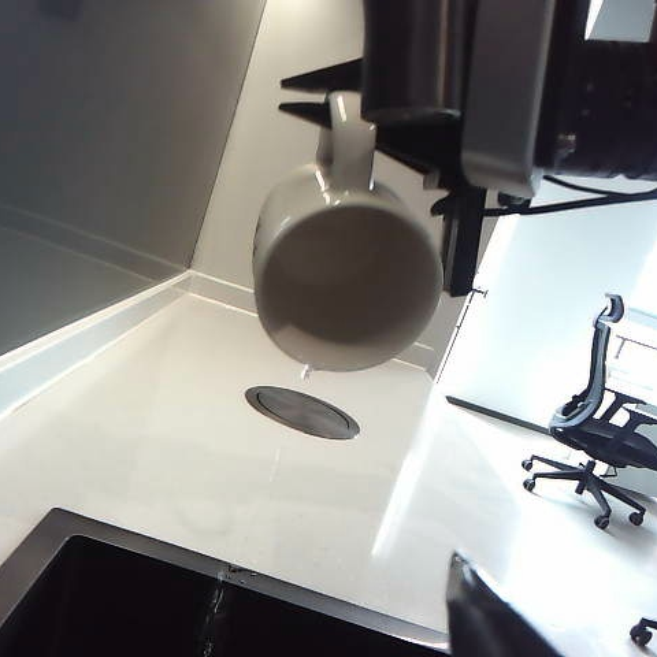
For alignment with the handle, what lateral step should the arm take?
a. 4.2 cm right
b. 4.2 cm left
a
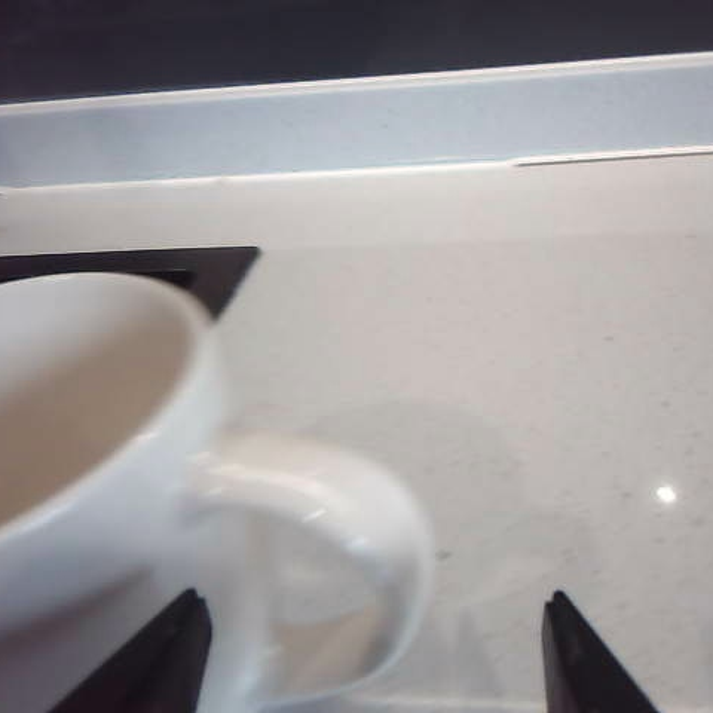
For alignment with the mug at pixel column 92, row 444, what lateral step should the arm take?
a. 7.7 cm right
b. 7.7 cm left
b
